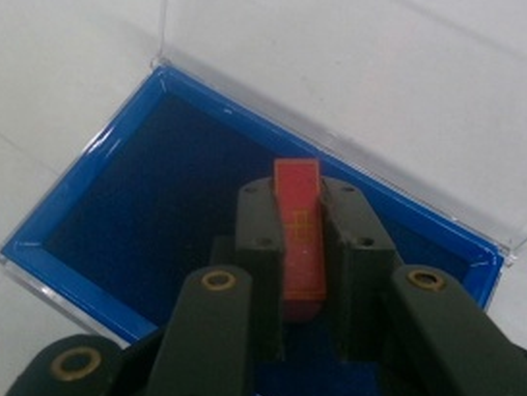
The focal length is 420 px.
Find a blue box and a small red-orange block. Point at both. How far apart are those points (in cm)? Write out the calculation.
Blue box: pixel (139, 192), depth ~ 13.4 cm
Small red-orange block: pixel (300, 240), depth ~ 9.4 cm
Difference across the image ~ 4.8 cm
Depth difference = 13.4 - 9.4 = 4.0 cm
Distance = sqrt(difference across the image**2 + depth difference**2) = sqrt(4.8**2 + 4.0**2) = 6.2 cm
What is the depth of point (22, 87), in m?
0.164
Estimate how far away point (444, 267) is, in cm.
13.1
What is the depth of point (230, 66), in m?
0.172
